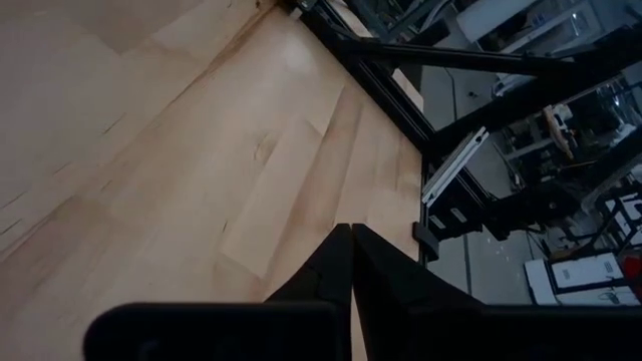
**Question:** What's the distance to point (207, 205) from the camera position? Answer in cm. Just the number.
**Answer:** 23.9

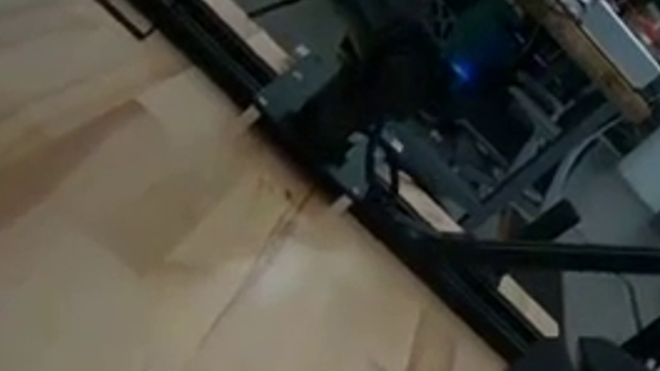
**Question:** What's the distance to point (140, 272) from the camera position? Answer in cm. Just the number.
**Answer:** 48.5

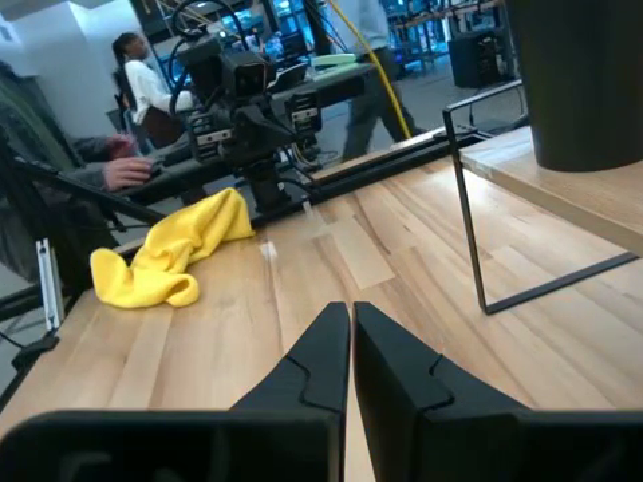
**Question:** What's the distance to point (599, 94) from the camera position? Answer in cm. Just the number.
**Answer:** 21.3

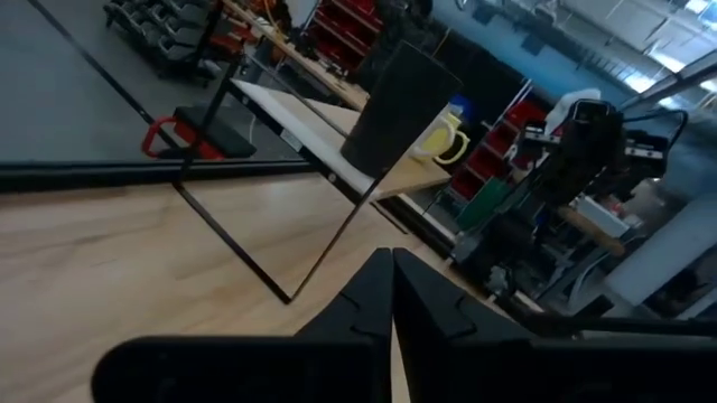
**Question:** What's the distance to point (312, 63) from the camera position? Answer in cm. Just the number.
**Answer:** 237.8

